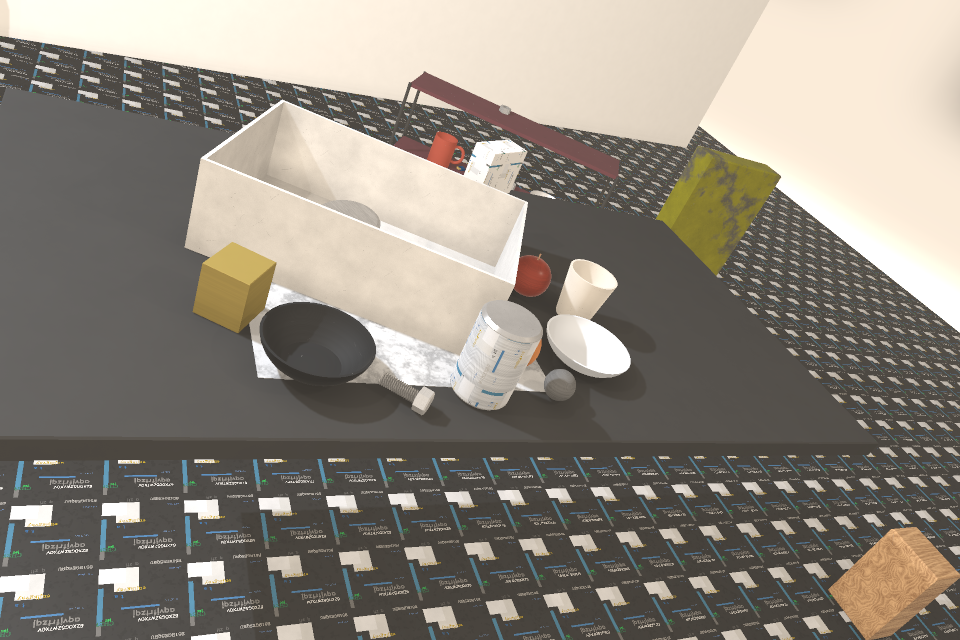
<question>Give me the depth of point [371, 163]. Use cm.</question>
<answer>About 105.3 centimetres from the camera.</answer>
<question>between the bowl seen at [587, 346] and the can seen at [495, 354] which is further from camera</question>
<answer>Looks like the bowl.</answer>
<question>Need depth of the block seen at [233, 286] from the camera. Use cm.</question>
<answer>Roughly 74.9 centimetres from the viewpoint.</answer>
